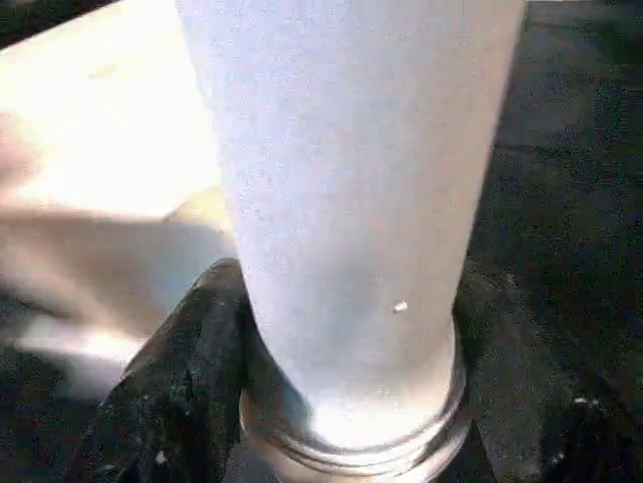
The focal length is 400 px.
From where the camera stands, is the spot at pixel (x=615, y=292) or the spot at pixel (x=387, y=384) closer? the spot at pixel (x=387, y=384)
which is deeper the spot at pixel (x=359, y=269) or the spot at pixel (x=361, y=408) the spot at pixel (x=361, y=408)
Estimate the distance from the camera to the spot at pixel (x=303, y=465). Report lengths in centimetres. approx. 8.4 centimeters
Could you estimate how far the spot at pixel (x=359, y=289) is from the camera? Report lengths in centimetres. approx. 6.0 centimeters
What depth does the camera see the spot at pixel (x=389, y=393) at? Report lengths in centimetres. approx. 7.6 centimeters
